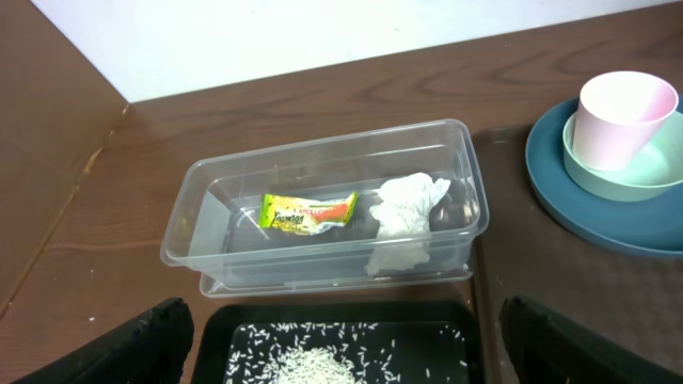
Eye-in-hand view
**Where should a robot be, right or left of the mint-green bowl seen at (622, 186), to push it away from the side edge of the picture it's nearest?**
right

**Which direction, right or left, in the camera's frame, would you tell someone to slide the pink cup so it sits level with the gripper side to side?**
left

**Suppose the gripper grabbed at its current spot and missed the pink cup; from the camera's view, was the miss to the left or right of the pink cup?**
left

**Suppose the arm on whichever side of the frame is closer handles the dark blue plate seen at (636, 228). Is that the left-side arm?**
no

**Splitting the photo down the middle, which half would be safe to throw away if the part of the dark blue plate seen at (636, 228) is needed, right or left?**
left

